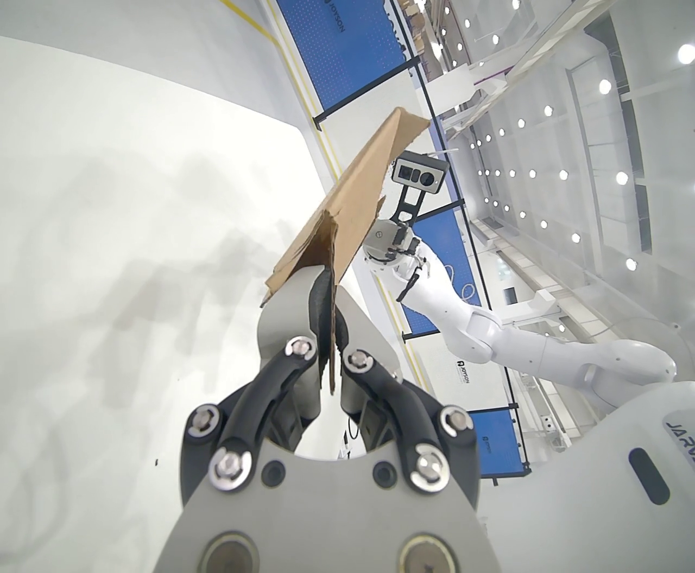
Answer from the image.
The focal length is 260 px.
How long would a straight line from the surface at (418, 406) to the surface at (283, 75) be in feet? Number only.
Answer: 10.4
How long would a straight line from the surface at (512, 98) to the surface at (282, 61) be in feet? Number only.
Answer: 16.2
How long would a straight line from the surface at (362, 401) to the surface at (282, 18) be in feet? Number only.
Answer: 12.8
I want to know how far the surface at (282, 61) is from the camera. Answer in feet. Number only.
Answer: 8.1
